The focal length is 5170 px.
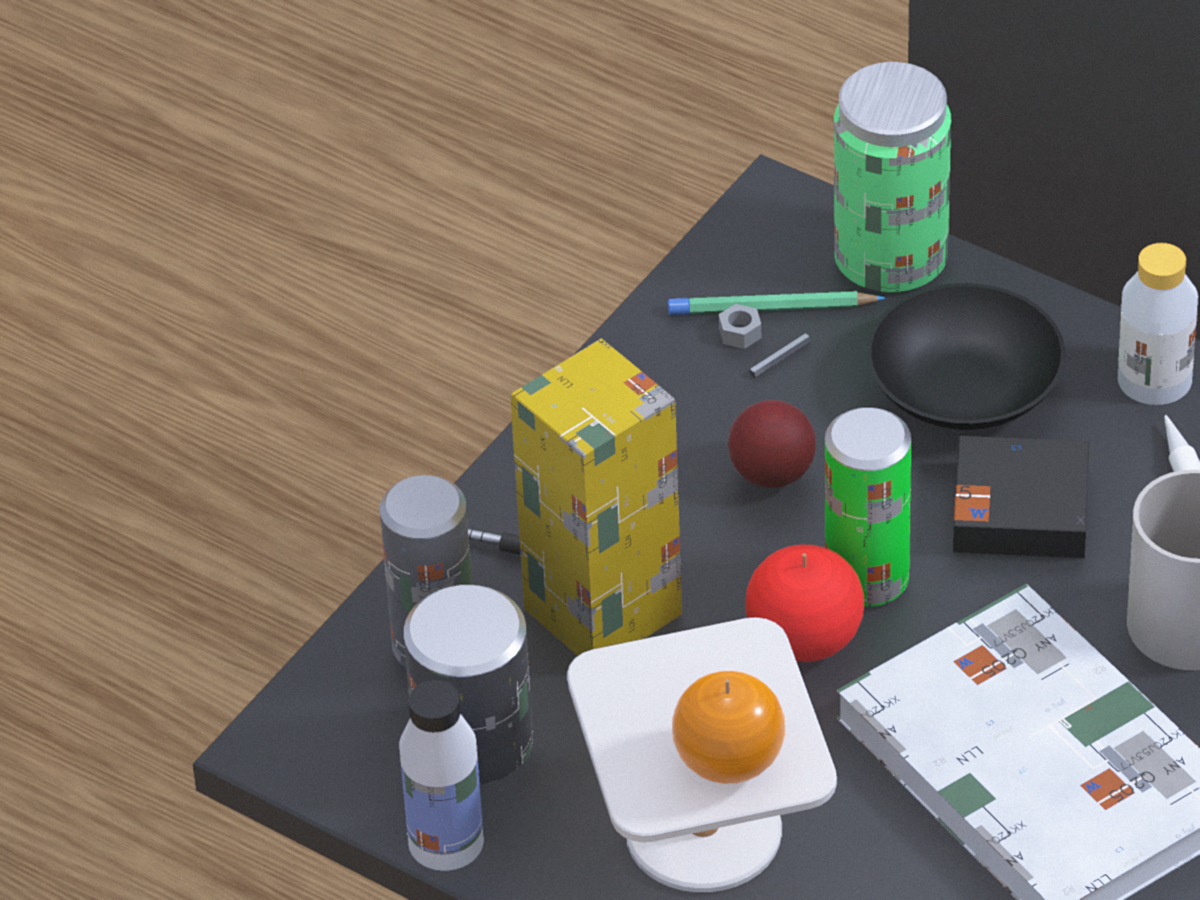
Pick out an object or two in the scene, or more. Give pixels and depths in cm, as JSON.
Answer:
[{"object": "can", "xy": [422, 546], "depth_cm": 314.9}, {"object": "box", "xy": [597, 500], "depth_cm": 313.4}]

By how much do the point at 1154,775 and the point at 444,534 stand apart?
1.492ft

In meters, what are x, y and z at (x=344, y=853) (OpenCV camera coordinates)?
(-0.156, 0.247, 3.161)

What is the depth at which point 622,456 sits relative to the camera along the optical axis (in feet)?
10.254

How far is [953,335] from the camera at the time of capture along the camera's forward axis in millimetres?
3423

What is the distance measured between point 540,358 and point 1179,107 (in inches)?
42.45

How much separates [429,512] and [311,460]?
4.445ft

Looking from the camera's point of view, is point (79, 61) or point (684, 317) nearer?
point (684, 317)

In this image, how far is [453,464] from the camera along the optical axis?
14.734ft

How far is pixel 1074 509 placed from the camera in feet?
10.777

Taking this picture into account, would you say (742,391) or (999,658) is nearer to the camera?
(999,658)

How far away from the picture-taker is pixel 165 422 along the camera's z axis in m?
4.538

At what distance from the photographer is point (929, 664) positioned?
319.7cm

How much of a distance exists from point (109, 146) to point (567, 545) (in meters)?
1.703

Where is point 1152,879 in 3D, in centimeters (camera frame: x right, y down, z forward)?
(33.2, 25.8, 310.6)

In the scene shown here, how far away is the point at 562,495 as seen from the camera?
314.8cm

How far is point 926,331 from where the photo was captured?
342.0 centimetres

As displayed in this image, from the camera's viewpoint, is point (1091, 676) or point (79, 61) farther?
point (79, 61)
